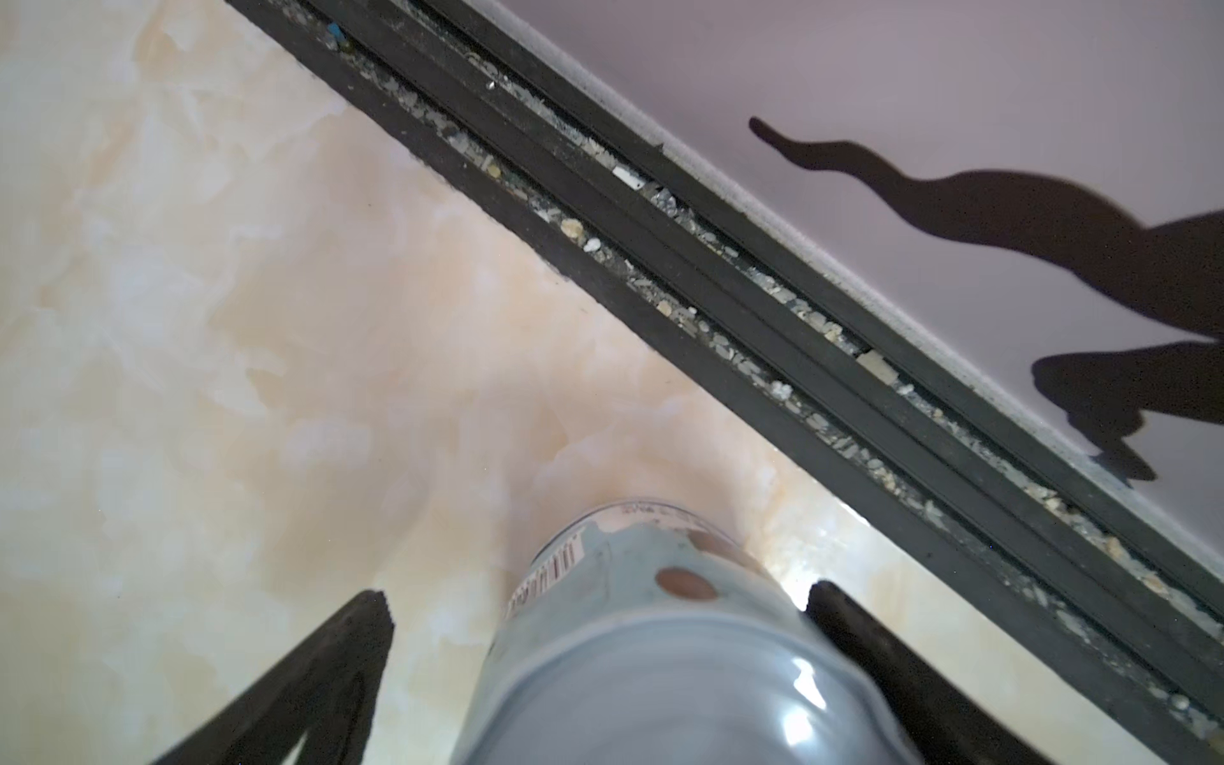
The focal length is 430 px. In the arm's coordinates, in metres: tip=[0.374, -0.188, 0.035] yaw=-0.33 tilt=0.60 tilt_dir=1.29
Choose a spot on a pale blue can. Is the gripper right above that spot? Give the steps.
Pale blue can: pixel (635, 661)
Spot straight below the gripper: (589, 607)
Gap right in the picture ≈ 0.008 m
Gap up in the picture ≈ 0.008 m (measured parallel to the ground, though from here the point appears below the landing spot)
Picture right, in the arm's axes = (cos(yaw), sin(yaw)) = (cos(-0.33), sin(-0.33)) = (0.946, -0.324)
Picture up, in the arm's axes = (-sin(yaw), cos(yaw)) = (0.324, 0.946)
Move = gap right × picture right + gap up × picture up = 0.008 × (0.946, -0.324) + 0.008 × (0.324, 0.946) = (0.010, 0.005) m
Target = tip + move = (0.374, -0.188) + (0.010, 0.005) = (0.384, -0.183) m
Distance to move = √(0.010² + 0.005²) = 0.011 m
Lined up (within 0.02 m)? 0.011 < 0.02, so yes
